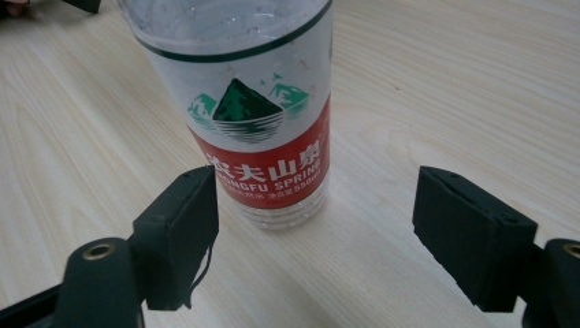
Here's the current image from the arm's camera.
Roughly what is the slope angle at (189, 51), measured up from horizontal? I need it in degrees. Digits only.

84

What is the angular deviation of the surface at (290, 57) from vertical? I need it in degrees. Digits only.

0

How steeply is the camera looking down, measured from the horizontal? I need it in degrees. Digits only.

54

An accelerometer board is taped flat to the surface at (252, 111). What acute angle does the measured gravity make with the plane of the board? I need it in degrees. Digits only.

3

